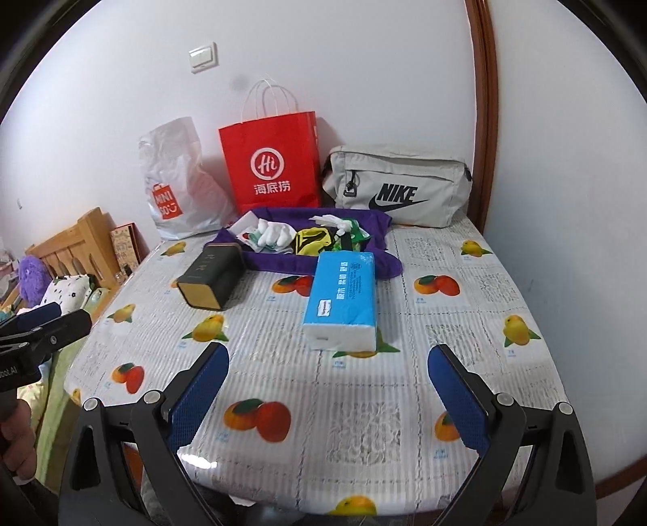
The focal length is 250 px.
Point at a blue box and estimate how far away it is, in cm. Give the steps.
Pixel: (340, 311)
Endpoints: (308, 301), (375, 301)
Size in the image = 375 - 308 = 67 px
Physical size ≈ 8.5 cm
Distance from the camera = focal length · physical size / size in the image = 250 · 8.5 / 67 = 31.7 cm
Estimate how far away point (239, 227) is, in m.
0.537
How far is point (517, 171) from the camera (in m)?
0.473
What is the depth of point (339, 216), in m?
0.593
